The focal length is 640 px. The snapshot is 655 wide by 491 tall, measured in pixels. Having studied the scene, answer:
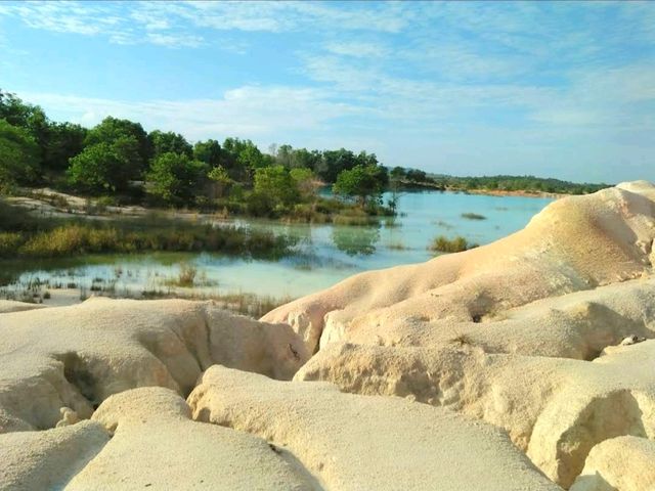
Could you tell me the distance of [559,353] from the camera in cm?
688

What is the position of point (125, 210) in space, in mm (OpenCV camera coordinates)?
(-13345, -2331, 41938)

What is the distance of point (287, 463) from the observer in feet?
13.1

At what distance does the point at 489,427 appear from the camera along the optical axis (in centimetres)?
458

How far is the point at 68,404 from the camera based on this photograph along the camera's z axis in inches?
222

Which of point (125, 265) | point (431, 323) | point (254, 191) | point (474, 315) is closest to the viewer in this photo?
point (431, 323)

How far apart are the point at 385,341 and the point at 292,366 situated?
1.75 meters

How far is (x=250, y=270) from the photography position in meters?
24.5

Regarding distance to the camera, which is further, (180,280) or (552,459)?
(180,280)

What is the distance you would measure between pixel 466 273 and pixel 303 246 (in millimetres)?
21931

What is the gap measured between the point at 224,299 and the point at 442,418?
1360 cm

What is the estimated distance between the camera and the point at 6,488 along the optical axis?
3518 millimetres

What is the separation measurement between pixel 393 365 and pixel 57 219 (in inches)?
1109

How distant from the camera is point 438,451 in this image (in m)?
4.12

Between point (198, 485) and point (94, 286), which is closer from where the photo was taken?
point (198, 485)

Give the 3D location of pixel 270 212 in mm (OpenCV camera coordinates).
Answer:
(-4228, -2476, 47281)

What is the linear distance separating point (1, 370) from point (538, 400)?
472 cm

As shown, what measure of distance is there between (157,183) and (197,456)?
46579 millimetres

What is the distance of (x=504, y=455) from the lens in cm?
412

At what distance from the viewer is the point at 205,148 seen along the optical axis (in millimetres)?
75750

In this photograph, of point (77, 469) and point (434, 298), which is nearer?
point (77, 469)

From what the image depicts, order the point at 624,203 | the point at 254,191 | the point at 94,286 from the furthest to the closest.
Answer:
the point at 254,191 > the point at 94,286 > the point at 624,203

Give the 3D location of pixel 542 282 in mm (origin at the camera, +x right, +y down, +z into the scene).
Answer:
(3357, 582, 9898)
